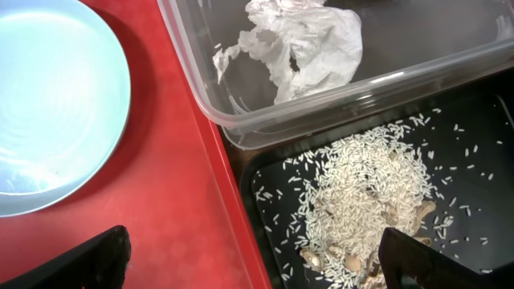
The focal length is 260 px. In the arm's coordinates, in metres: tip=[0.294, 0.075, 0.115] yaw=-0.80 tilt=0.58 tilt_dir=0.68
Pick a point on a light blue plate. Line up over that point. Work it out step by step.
Light blue plate: pixel (65, 77)
Going straight down, the gripper lands at: (246, 208)
Gap right in the image ≈ -0.158 m
Gap up in the image ≈ 0.109 m
Image right, in the arm's axes = (cos(yaw), sin(yaw)) = (cos(-0.80), sin(-0.80)) = (0.697, -0.717)
Image up, in the arm's axes = (-sin(yaw), cos(yaw)) = (0.717, 0.697)
Move = gap right · image right + gap up · image up = -0.158 · (0.697, -0.717) + 0.109 · (0.717, 0.697) = (-0.032, 0.189) m
Goal = tip + move = (0.294, 0.075) + (-0.032, 0.189) = (0.262, 0.264) m
Distance to move = √((-0.032)² + 0.189²) = 0.192 m
Lined up before the move (within 0.02 m)? 0.192 ≥ 0.02, so no
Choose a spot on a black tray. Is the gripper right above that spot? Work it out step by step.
Black tray: pixel (475, 104)
Going straight down, the gripper lands at: (246, 208)
Gap right in the image ≈ 0.209 m
Gap up in the image ≈ 0.094 m
Image right, in the arm's axes = (cos(yaw), sin(yaw)) = (cos(-0.80), sin(-0.80)) = (0.697, -0.717)
Image up, in the arm's axes = (-sin(yaw), cos(yaw)) = (0.717, 0.697)
Move = gap right · image right + gap up · image up = 0.209 · (0.697, -0.717) + 0.094 · (0.717, 0.697) = (0.213, -0.084) m
Goal = tip + move = (0.294, 0.075) + (0.213, -0.084) = (0.507, -0.009) m
Distance to move = √(0.213² + (-0.084)²) = 0.229 m
Lined up (within 0.02 m)? 0.229 ≥ 0.02, so no
